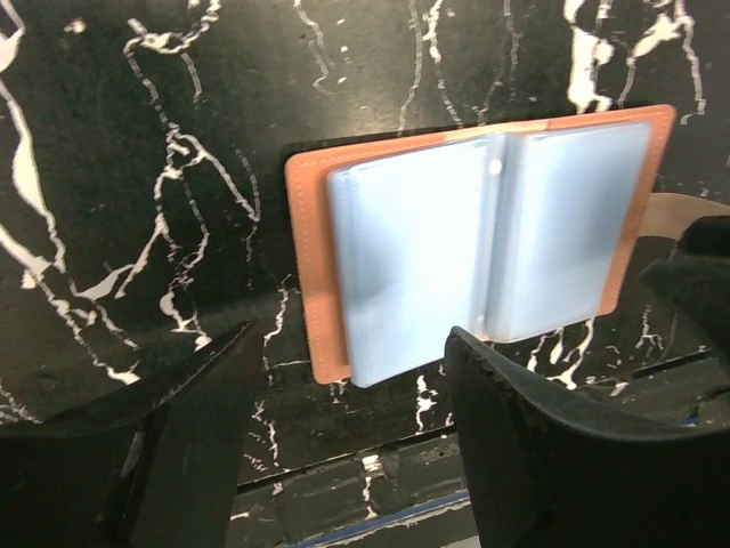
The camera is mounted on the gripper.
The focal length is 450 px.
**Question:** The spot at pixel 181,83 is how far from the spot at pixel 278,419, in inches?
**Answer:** 6 in.

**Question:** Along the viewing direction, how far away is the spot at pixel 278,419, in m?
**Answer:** 0.21 m.

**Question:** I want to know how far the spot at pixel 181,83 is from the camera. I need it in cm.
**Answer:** 13 cm.

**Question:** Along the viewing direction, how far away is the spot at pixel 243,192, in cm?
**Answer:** 15 cm.

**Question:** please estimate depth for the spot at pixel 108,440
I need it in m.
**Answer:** 0.06 m.

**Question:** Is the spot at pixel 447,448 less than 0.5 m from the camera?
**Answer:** Yep.

